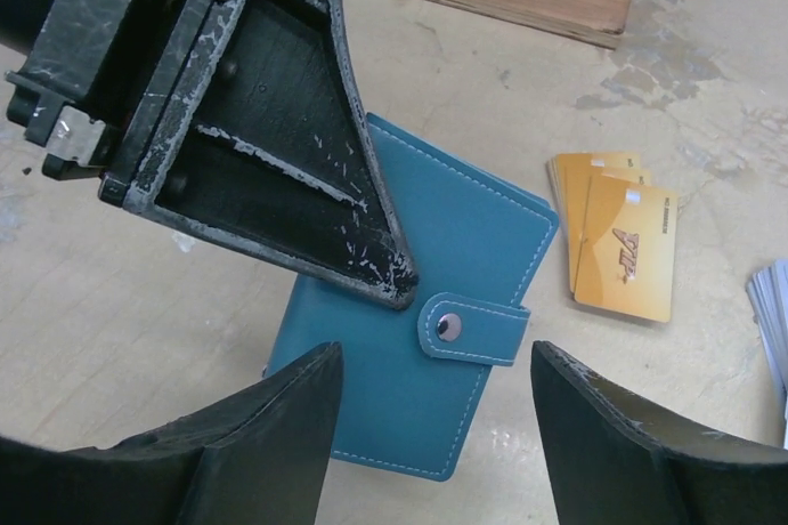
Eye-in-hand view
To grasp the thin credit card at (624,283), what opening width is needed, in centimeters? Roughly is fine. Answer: 5 centimeters
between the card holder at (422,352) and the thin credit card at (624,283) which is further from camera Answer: the thin credit card
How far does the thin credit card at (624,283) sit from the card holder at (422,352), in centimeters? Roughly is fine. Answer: 16 centimeters
